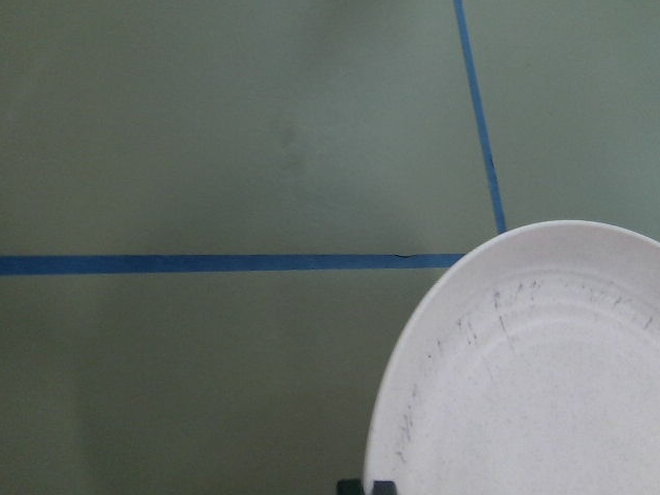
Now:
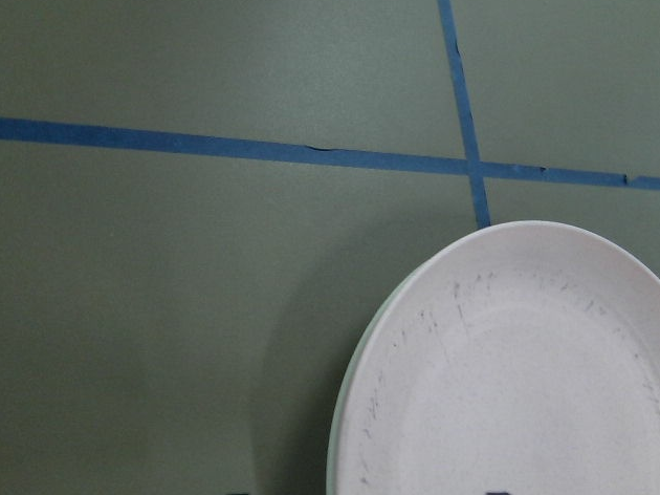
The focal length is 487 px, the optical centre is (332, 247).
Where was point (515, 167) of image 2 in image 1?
hidden
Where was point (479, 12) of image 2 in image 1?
[506, 129]
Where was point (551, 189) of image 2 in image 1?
hidden
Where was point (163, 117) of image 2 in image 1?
[300, 242]
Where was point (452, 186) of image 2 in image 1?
hidden
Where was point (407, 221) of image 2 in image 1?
hidden
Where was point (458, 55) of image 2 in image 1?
[493, 167]
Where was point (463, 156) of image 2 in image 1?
hidden
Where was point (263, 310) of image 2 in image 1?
[375, 383]
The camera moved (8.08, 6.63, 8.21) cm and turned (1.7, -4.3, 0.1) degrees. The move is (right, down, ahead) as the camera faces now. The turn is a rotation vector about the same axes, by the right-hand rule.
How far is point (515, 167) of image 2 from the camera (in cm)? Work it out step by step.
In image 1: hidden, so can't triangulate
Depth: about 29.4 cm
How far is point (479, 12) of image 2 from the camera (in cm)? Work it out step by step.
In image 1: (506, 129)
Lens distortion: small
With the camera's turn undone = (506, 129) rotated by (-1.7, 4.3, -0.1) degrees = (547, 141)
Parallax in y = 141 - 12 = 129 px
Pixels from centre = 141 - 247 = -106 px
Depth = (focal length * move down - pixels from centre * move ahead) / parallax = (487 * 6.63 - (-106) * 8.21) / 129 = (3228.81 - (-870.26)) / 129 = 4099.07 / 129 = 31.8 cm
